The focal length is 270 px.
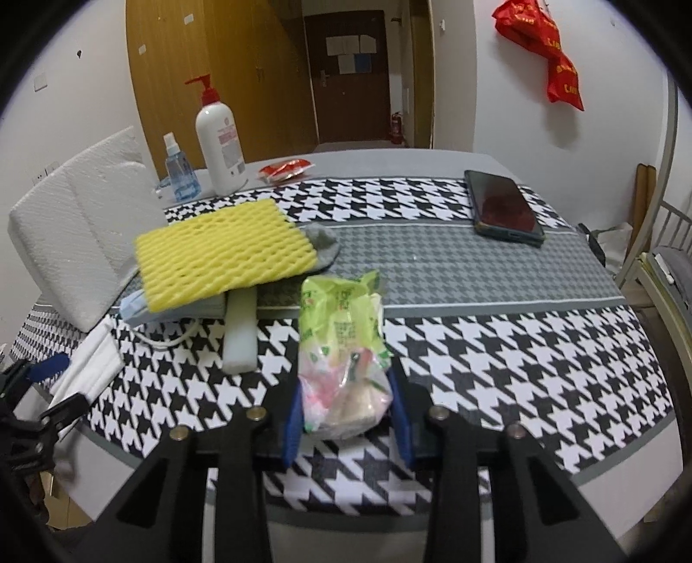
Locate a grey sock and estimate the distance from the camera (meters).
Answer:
[322, 244], 0.209 meters

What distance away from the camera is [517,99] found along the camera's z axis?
0.786 metres

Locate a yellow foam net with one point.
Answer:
(220,256)

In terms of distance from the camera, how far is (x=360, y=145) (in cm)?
312.7

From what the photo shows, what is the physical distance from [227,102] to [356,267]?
1.556m

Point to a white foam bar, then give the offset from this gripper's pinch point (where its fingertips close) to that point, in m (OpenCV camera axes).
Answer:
(240, 341), offset (-0.066, -0.008, 0.023)

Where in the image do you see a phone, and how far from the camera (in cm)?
(501, 208), 24.0 cm

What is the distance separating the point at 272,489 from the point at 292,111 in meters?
2.927

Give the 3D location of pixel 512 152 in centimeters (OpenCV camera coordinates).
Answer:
(82.4, -71.0, 98.8)

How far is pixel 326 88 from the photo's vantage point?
9.231ft

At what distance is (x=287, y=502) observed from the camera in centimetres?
9.4

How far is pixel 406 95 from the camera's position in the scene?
244.7 centimetres

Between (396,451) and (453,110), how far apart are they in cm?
167.3

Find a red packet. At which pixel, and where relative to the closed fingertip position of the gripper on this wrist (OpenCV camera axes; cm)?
[285,169], offset (-8.9, -21.6, 21.3)

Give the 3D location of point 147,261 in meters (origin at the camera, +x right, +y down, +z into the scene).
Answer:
(-0.116, -0.019, 0.121)

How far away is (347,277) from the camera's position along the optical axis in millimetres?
198

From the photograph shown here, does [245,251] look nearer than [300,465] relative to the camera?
No

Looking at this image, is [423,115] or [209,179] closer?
[209,179]

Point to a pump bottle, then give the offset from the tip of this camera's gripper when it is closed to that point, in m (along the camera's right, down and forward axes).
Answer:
[218, 143], offset (-0.182, -0.250, 0.168)

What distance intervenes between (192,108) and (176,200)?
1.178 meters

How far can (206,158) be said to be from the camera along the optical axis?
1.009 ft

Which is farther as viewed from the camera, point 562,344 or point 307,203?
point 307,203

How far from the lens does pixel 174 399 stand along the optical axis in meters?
0.135
